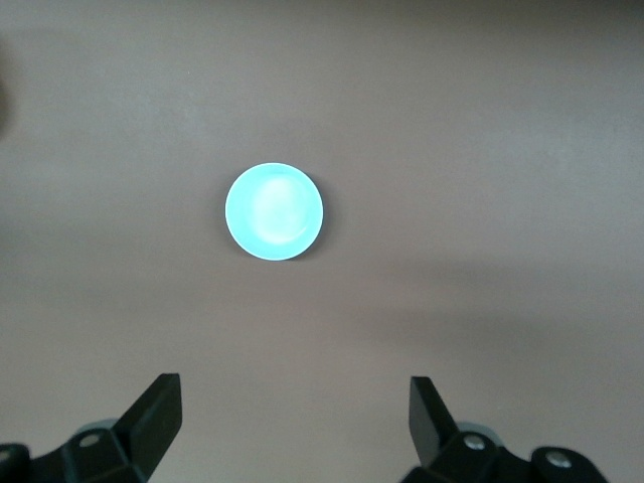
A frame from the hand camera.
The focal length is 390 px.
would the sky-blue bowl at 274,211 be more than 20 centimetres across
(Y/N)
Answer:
N
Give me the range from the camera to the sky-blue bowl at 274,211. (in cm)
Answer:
From the viewpoint of this photo, the sky-blue bowl at 274,211 is 51.4 centimetres away.
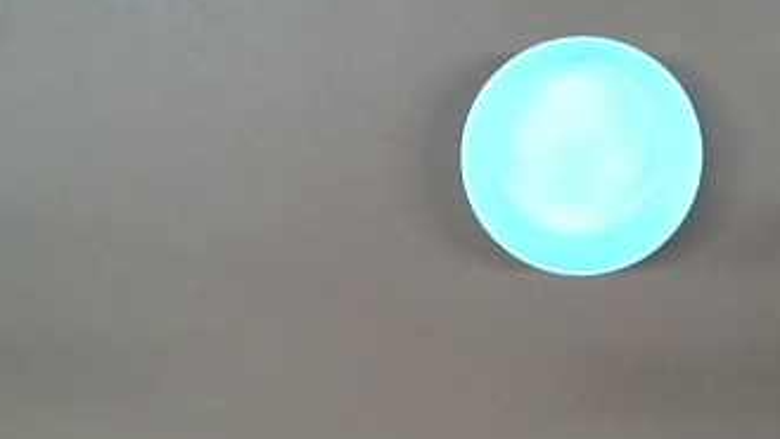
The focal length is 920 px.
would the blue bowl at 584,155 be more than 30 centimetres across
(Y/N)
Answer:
N
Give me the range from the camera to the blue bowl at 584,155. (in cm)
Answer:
From the viewpoint of this photo, the blue bowl at 584,155 is 49.4 centimetres away.
